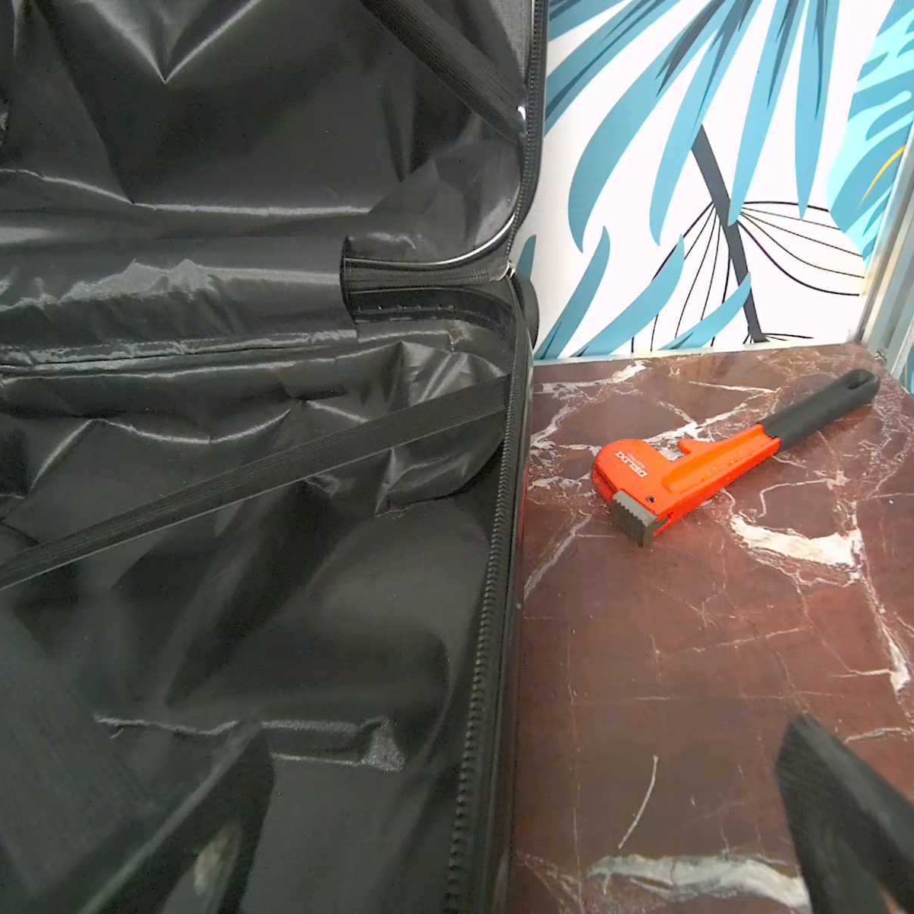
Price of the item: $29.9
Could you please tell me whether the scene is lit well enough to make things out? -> Yes, the scene is lit well enough to see things clearly.
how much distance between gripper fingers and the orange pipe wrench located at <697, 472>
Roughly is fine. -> About 24 centimetres from the orange pipe wrench located at <697, 472>.
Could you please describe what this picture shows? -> An open black suitcase lies beside an orange pipe wrench with a dark handle on a reddish-brown marble surface, with a leaf-patterned wall behind and dark gripper fingers at the bottom edge.
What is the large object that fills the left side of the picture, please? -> An open black suitcase
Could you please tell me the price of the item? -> The price of the item is $29.9.
